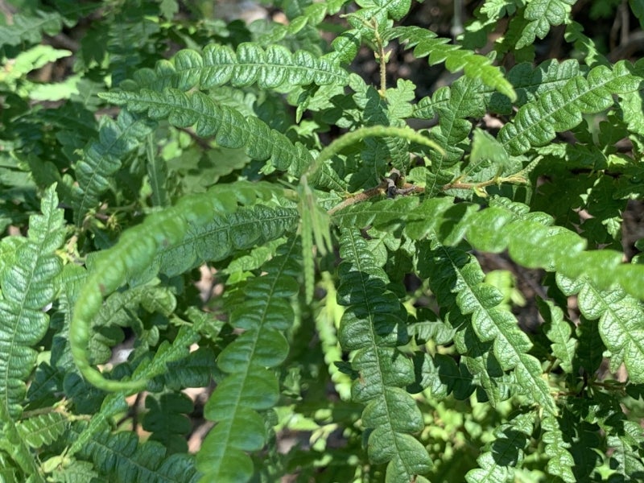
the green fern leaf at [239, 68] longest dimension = 96mm
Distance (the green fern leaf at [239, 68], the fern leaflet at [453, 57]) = 96mm
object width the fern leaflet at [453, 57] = 11mm
